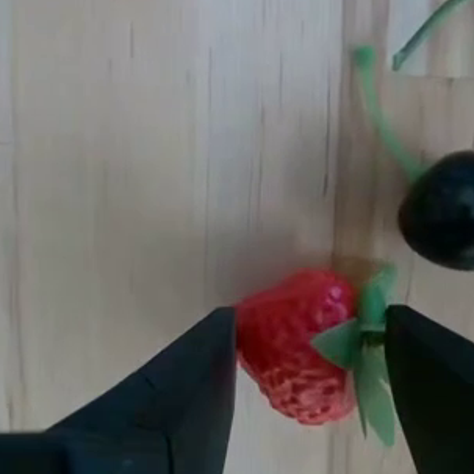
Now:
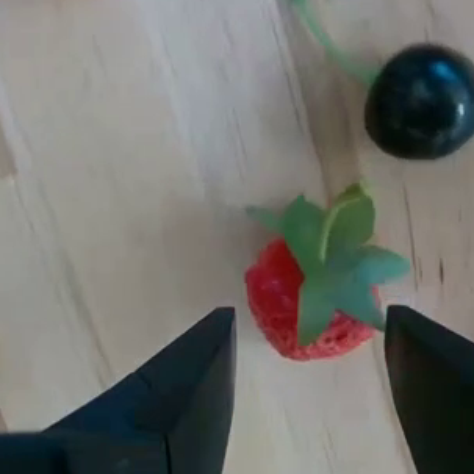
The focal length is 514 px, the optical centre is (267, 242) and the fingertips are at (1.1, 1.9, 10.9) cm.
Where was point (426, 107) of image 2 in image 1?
[468, 215]
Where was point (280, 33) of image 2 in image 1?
[334, 95]
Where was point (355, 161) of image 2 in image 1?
[369, 245]
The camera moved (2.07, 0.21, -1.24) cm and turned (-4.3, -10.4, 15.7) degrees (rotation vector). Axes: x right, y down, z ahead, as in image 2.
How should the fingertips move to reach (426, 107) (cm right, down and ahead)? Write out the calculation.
Match in image 1: (468, 215)
Lens distortion: small
Without the rotation = (468, 215) rotated by (4.3, 10.4, -15.7) degrees = (564, 99)
Parallax in x = 564 − 426 = 138 px
Pixels from centre = 564 − 267 = 297 px
Depth = (focal length × move right − pixels from centre × move ahead) / parallax = (514 × 2.07 − 297 × (-1.24)) / 138 = (1063.98 − (-368.28)) / 138 = 1432.26 / 138 = 10.4 cm
Right of the camera = (x − centre x) × depth / focal length = (426 − 267) × 10.4 / 514 = 3.2 cm
Down from the camera = (y − centre y) × depth / focal length = (107 − 242) × 10.4 / 514 = -2.7 cm
Offset = (right, down, depth) − fingertips = (3.2, -2.7, 10.4) − (1.1, 1.9, 10.9) = (2.1, -4.6, -0.5) cm
Between the fingers? no
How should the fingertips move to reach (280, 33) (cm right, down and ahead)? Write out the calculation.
Match in image 1: (334, 95)
Lens distortion: small
Without the rotation = (334, 95) rotated by (4.3, 10.4, -15.7) degrees = (383, 20)
Parallax in x = 383 − 280 = 103 px
Pixels from centre = 383 − 267 = 116 px
Depth = (focal length × move right − pixels from centre × move ahead) / parallax = (514 × 2.07 − 116 × (-1.24)) / 103 = (1063.98 − (-143.84)) / 103 = 1207.82 / 103 = 11.7 cm
Right of the camera = (x − centre x) × depth / focal length = (280 − 267) × 11.7 / 514 = 0.3 cm
Down from the camera = (y − centre y) × depth / focal length = (33 − 242) × 11.7 / 514 = -4.8 cm
Offset = (right, down, depth) − fingertips = (0.3, -4.8, 11.7) − (1.1, 1.9, 10.9) = (-0.8, -6.7, 0.8) cm
Between the fingers? no
